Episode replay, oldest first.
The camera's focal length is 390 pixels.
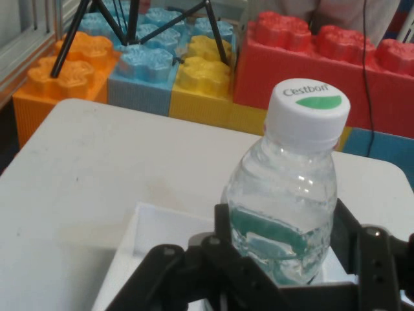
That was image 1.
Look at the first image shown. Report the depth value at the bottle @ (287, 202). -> approximately 0.164 meters
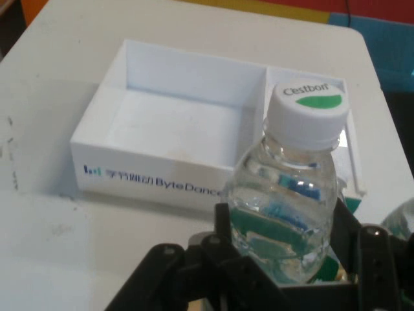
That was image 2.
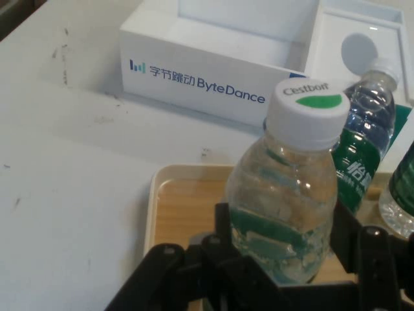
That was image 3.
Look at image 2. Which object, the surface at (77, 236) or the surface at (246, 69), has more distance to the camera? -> the surface at (246, 69)
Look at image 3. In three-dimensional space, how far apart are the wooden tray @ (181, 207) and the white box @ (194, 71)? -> approximately 0.147 meters
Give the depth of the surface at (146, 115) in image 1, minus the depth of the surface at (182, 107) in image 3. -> 0.214 meters
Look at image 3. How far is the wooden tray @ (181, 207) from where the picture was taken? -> approximately 0.349 meters
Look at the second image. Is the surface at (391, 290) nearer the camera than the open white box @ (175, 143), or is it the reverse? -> the surface at (391, 290)
